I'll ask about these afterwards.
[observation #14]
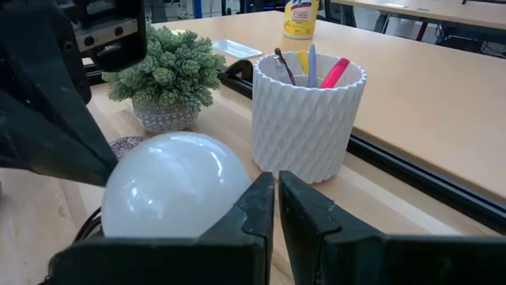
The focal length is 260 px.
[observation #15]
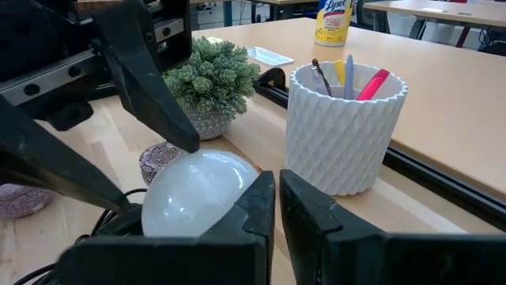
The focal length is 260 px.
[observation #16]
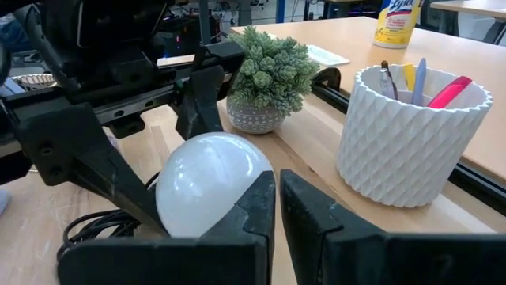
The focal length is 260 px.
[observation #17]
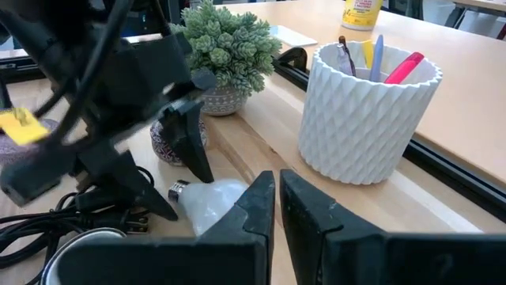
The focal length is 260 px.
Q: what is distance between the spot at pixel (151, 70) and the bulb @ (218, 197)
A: ~10.2 cm
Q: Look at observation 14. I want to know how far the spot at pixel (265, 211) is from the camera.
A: ~7.2 cm
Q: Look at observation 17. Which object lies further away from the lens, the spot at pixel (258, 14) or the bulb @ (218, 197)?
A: The spot at pixel (258, 14)
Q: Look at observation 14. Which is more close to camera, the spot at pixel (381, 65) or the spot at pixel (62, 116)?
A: The spot at pixel (62, 116)
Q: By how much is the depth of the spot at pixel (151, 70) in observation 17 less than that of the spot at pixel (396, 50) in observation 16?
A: 61.0 cm
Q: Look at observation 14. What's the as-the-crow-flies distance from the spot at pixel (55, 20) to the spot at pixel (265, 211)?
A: ~12.7 cm
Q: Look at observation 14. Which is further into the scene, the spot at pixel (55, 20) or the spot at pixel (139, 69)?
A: The spot at pixel (139, 69)
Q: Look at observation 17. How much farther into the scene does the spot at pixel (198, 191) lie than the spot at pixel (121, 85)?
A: ~5.0 cm
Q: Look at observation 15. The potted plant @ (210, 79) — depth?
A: ~32.3 cm
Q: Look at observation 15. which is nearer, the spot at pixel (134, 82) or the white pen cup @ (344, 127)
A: The spot at pixel (134, 82)
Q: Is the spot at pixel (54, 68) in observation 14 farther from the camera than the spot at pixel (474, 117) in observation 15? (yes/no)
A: No
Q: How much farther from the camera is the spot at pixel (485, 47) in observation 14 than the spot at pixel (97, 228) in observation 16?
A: 132.4 cm
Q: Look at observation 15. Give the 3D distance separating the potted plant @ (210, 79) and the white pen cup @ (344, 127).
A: ~17.4 cm
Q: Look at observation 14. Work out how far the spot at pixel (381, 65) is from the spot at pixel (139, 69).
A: ~59.1 cm
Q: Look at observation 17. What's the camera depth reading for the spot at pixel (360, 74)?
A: ~28.3 cm
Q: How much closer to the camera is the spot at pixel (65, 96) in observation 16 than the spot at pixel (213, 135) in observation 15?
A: 22.6 cm
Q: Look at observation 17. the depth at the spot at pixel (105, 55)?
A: ~14.3 cm
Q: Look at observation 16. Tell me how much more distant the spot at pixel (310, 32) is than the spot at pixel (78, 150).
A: ~81.0 cm
